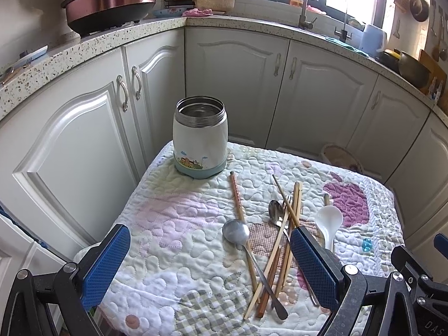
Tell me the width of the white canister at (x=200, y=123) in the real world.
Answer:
9.4 centimeters
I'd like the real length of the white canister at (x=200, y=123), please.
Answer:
15.2 centimeters
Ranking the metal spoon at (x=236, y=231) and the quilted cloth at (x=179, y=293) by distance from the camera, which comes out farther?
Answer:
the metal spoon
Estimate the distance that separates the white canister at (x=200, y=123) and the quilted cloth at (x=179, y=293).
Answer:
25.0 centimeters
